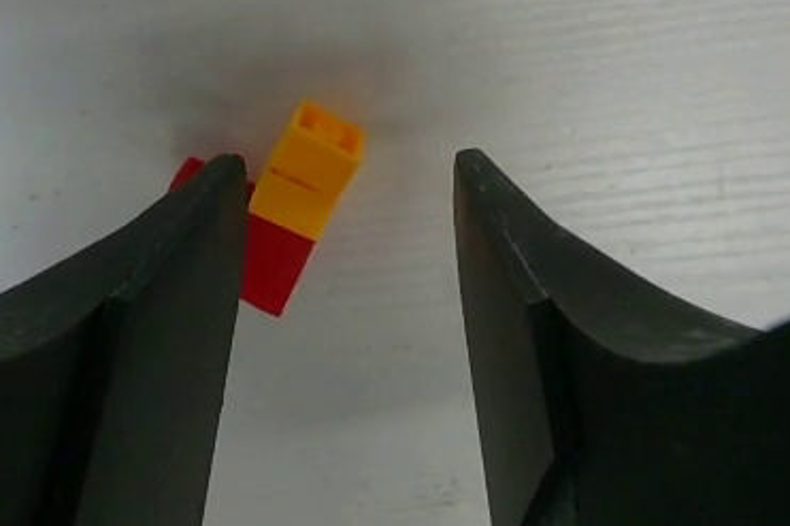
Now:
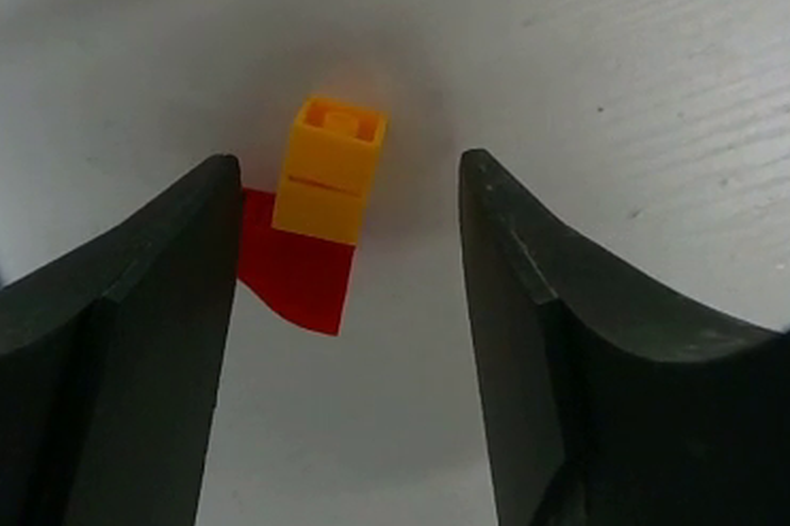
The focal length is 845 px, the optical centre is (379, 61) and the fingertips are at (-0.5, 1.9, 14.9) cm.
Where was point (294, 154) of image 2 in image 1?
[282, 150]
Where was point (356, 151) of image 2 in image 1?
[337, 159]
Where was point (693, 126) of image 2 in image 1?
[620, 198]
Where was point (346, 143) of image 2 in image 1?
[330, 150]
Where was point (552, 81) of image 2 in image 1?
[513, 133]
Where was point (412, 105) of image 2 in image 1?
[388, 126]
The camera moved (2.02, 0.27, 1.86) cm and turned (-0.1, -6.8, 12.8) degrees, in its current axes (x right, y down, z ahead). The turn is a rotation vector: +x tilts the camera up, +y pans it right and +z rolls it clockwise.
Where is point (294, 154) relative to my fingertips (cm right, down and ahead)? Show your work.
Same point in image 1: (282, 150)
Lens distortion: small
Without the rotation = (282, 150) rotated by (0.1, 6.8, -12.8) degrees = (404, 156)
Parallax in x = 404 - 294 = 110 px
Pixels from centre = 404 - 379 = 25 px
Depth = (focal length * move right - pixels from centre * move ahead) / parallax = (845 * 2.02 - 25 * 1.86) / 110 = (1706.9 - 46.5) / 110 = 1660.4 / 110 = 15.1 cm
Right of the camera = (x - centre x) * depth / focal length = (294 - 379) * 15.1 / 845 = -1.5 cm
Down from the camera = (y - centre y) * depth / focal length = (154 - 61) * 15.1 / 845 = 1.7 cm
Offset = (right, down, depth) - fingertips = (-1.5, 1.7, 15.1) - (-0.5, 1.9, 14.9) = (-1.0, -0.2, 0.2) cm
Between the fingers? yes
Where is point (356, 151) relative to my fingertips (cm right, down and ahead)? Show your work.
Same point in image 1: (337, 159)
Lens distortion: small
Without the rotation = (337, 159) rotated by (0.1, 6.8, -12.8) degrees = (459, 153)
Parallax in x = 459 - 356 = 103 px
Pixels from centre = 459 - 379 = 80 px
Depth = (focal length * move right - pixels from centre * move ahead) / parallax = (845 * 2.02 - 80 * 1.86) / 103 = (1706.9 - 148.8) / 103 = 1558.1 / 103 = 15.1 cm
Right of the camera = (x - centre x) * depth / focal length = (356 - 379) * 15.1 / 845 = -0.4 cm
Down from the camera = (y - centre y) * depth / focal length = (151 - 61) * 15.1 / 845 = 1.6 cm
Offset = (right, down, depth) - fingertips = (-0.4, 1.6, 15.1) - (-0.5, 1.9, 14.9) = (0.1, -0.3, 0.2) cm
Between the fingers? yes
